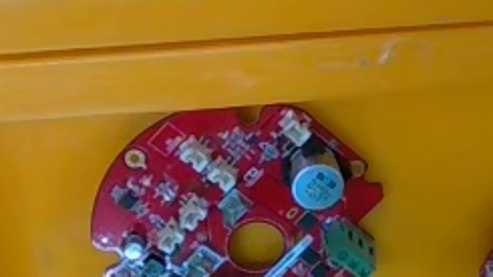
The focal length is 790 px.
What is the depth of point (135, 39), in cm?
18.3
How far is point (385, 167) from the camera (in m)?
0.265
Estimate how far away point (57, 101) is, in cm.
18.8
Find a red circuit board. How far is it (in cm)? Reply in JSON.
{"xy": [149, 187], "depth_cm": 24.9}
